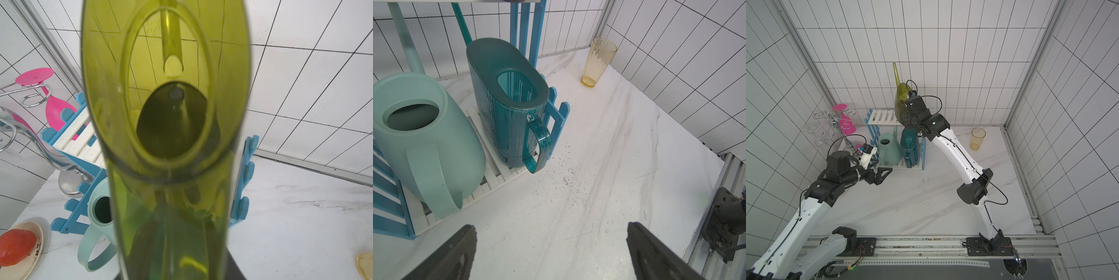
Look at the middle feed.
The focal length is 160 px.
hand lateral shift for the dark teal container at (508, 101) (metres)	left: 0.045
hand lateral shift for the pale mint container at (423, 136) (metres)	left: 0.134
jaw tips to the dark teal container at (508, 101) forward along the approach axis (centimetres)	13.6
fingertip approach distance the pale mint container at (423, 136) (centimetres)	9.5
